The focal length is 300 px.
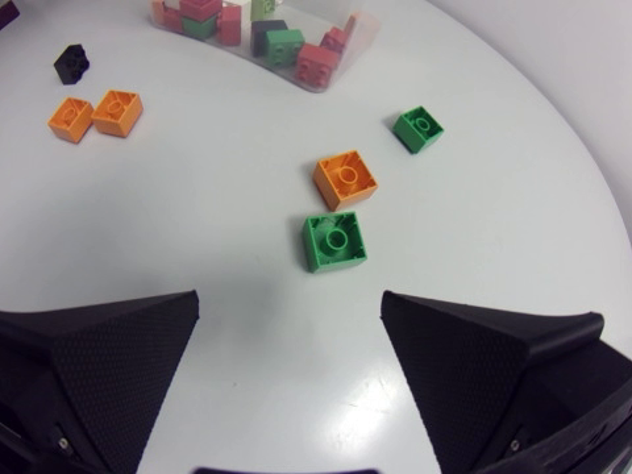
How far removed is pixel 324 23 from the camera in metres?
0.170

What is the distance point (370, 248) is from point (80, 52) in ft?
1.078

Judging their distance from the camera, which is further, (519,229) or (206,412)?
(519,229)

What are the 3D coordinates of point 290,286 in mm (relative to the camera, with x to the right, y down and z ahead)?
(-16, 31, 185)

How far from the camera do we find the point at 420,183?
23.4cm

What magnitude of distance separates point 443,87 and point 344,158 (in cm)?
19.3

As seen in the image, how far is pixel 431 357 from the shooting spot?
0.080m

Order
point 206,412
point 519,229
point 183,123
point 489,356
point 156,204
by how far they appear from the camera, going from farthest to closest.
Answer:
1. point 519,229
2. point 183,123
3. point 156,204
4. point 206,412
5. point 489,356

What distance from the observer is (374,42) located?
29.3cm

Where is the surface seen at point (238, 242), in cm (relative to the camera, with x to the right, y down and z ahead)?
(-4.9, 0.4, 18.7)

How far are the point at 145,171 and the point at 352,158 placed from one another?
5.91 inches

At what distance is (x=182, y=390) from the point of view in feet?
0.492

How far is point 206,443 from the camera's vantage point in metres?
0.142

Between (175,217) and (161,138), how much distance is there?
0.069m

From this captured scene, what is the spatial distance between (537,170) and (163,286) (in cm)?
40.3

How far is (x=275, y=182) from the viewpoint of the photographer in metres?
0.207

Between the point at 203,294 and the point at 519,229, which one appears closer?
the point at 203,294

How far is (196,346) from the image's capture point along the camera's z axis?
0.161m

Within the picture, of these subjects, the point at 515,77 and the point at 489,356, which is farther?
the point at 515,77

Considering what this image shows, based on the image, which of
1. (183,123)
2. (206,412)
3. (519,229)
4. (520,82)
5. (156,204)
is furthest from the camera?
(520,82)

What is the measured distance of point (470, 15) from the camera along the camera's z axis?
0.379m

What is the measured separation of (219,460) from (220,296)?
107mm

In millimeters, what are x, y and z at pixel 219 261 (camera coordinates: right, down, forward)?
(-60, 16, 181)
